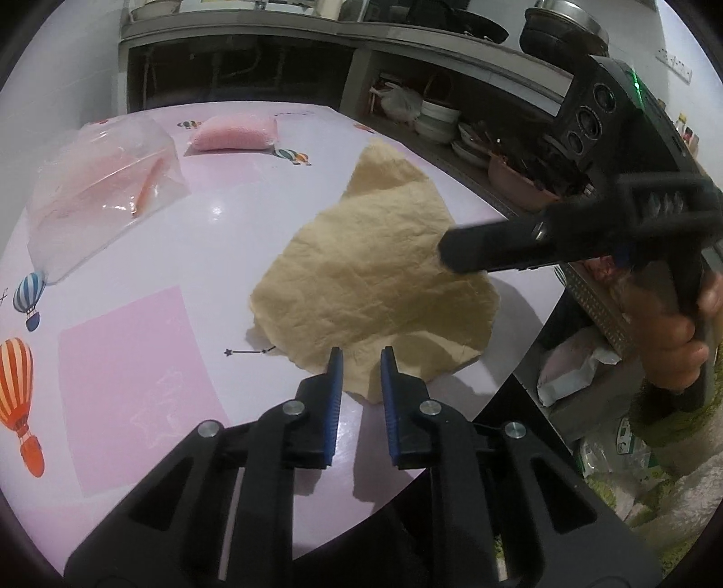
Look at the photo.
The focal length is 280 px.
distance camera the tabletop at x=217, y=213
(in mm) Format: JSON -> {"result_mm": 187}
Depth estimate for the point at x=509, y=305, please. (in mm) Format: JSON -> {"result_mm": 200}
I want to know how far the point at x=224, y=449 is from the camera. (in mm) Format: JSON -> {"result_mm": 60}
How far apart, point to point, are the tabletop at x=217, y=213 and the point at x=515, y=104, in mm? Format: JSON -> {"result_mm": 1136}
What is the direct line distance between the point at x=509, y=305 and the point at x=542, y=160, in mm? Format: JSON -> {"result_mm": 888}
Tell me if the point at x=365, y=351 is nearer to the camera than 180 millimeters. Format: JSON -> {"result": true}
